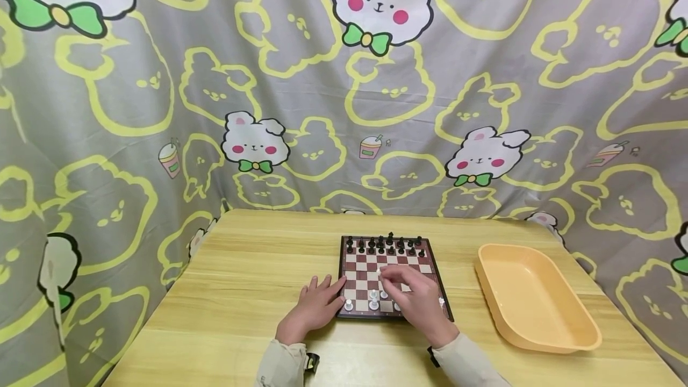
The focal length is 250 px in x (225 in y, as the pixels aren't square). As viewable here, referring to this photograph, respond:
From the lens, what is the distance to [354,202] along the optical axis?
2.539 feet

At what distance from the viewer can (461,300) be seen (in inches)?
21.69

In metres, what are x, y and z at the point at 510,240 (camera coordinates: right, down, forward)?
(0.476, 0.146, 0.713)

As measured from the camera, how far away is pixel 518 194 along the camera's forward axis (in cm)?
71.0

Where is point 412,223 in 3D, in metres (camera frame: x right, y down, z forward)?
(0.214, 0.102, 0.779)

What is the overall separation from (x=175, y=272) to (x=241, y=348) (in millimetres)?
277

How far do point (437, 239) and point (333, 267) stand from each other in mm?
311

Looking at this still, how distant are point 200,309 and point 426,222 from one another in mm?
644

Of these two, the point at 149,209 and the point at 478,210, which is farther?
the point at 478,210

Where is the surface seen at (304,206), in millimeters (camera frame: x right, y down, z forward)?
(-127, 42, 791)

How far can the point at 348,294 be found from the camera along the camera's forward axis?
1.794ft

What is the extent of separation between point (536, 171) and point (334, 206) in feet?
1.874

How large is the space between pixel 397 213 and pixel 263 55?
58.1cm

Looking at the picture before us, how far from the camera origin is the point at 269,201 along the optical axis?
2.586 feet

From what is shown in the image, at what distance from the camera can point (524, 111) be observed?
0.589 m

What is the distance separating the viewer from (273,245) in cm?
69.2

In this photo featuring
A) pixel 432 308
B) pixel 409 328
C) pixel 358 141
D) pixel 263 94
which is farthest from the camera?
pixel 358 141

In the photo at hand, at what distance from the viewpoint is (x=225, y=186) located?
2.525 feet

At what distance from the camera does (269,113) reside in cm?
59.8

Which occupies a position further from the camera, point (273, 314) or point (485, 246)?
point (485, 246)

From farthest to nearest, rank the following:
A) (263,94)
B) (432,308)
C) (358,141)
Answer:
(358,141) > (263,94) > (432,308)

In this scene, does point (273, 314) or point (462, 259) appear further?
point (462, 259)

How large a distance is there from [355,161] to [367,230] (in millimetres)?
235
